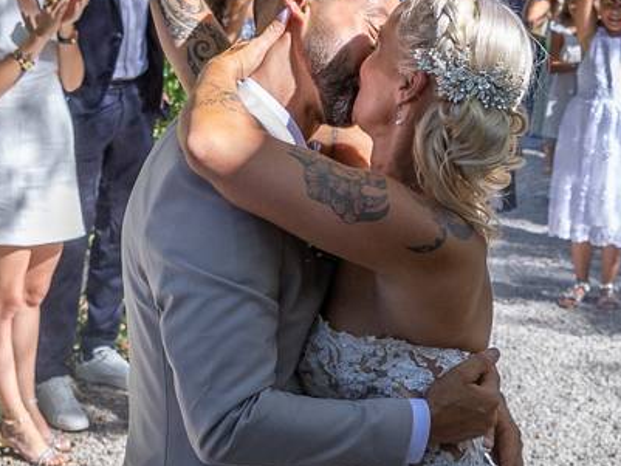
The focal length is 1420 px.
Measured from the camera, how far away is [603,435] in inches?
222

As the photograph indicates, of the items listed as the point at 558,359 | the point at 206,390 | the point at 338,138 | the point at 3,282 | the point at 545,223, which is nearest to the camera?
the point at 206,390

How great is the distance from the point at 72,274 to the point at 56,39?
3.19 ft

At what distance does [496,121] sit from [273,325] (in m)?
0.48

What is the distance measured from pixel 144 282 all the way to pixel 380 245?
0.42 metres

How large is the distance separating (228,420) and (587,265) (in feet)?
17.5

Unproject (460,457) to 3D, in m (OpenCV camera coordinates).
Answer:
(0.26, 0.38, 2.44)

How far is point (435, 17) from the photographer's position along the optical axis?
225cm

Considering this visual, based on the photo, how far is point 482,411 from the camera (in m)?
2.35

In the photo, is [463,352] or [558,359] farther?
[558,359]

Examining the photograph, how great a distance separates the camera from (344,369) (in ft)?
7.74

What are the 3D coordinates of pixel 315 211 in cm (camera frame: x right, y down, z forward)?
(1, -3, 217)

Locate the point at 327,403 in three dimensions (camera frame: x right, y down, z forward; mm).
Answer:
(28, 262, 2222)

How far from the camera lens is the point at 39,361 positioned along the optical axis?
223 inches

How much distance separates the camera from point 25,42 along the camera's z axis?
500cm

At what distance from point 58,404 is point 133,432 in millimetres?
3177

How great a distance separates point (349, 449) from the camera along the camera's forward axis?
87.3 inches

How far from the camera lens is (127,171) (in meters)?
5.89

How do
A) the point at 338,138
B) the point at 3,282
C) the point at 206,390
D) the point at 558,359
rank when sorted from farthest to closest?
the point at 558,359
the point at 3,282
the point at 338,138
the point at 206,390

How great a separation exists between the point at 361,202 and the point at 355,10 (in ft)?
1.23

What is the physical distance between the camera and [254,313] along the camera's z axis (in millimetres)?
2184

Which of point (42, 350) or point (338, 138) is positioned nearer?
point (338, 138)

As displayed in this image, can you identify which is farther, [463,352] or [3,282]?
[3,282]
